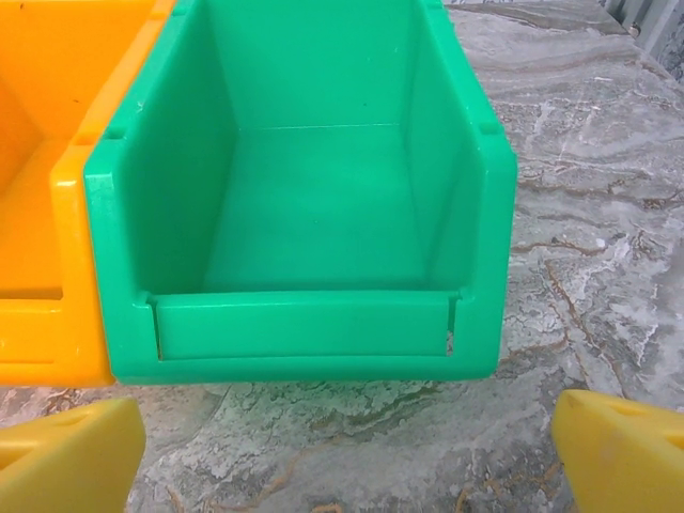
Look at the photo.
Pointing the fingers straight at the orange bin at <43, 214> calls for a shift of 0.155 metres left and 0.001 metres up.
For alignment with the green bin at <310, 203>, the direction of travel is left.
Seen from the wrist camera, the green bin at <310, 203> sits off the gripper axis vertically, at 0.006 metres up.
The range from the camera to the orange bin at <43, 214> is 0.213 metres.
Measured along the approach axis, the fingertips are short of the green bin at <310, 203> by 0.135 metres.
